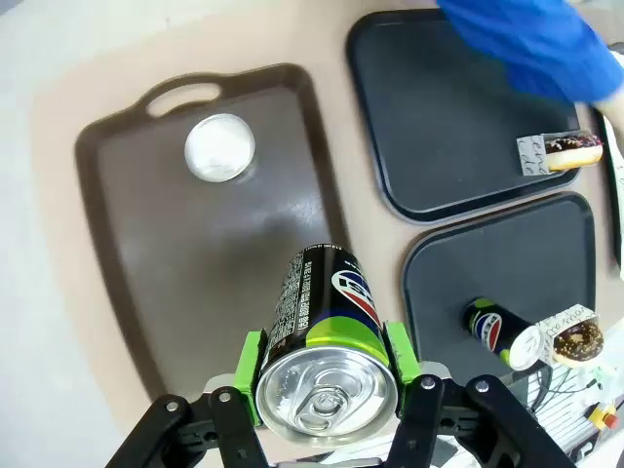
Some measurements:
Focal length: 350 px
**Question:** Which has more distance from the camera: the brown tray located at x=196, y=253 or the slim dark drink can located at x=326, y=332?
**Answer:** The brown tray

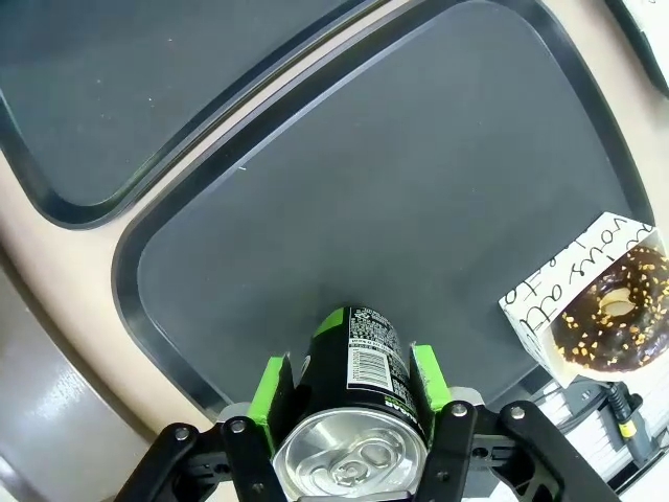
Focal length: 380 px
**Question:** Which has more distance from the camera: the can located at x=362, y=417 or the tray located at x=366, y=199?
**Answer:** The tray

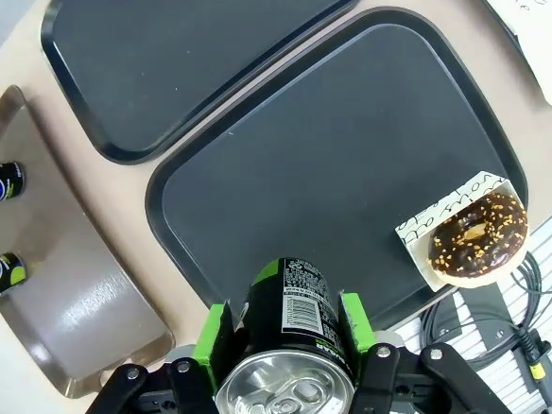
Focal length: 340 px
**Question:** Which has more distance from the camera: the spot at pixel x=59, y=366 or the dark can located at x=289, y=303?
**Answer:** The spot at pixel x=59, y=366

